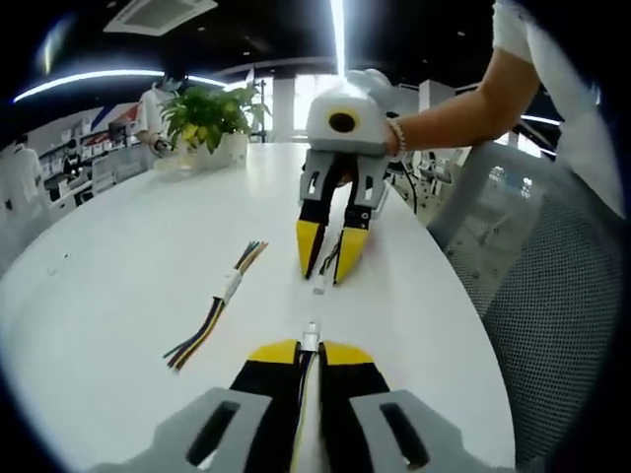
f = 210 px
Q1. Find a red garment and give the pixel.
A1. I don't see the red garment anywhere in the frame.

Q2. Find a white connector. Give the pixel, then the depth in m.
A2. x=319, y=286, 0.172 meters

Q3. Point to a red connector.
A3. This image doesn't seem to have a red connector in it.

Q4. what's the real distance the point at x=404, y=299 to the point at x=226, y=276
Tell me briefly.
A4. Looks like 0.156 meters.

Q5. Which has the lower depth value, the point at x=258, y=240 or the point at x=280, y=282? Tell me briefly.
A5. That's the point at x=280, y=282.

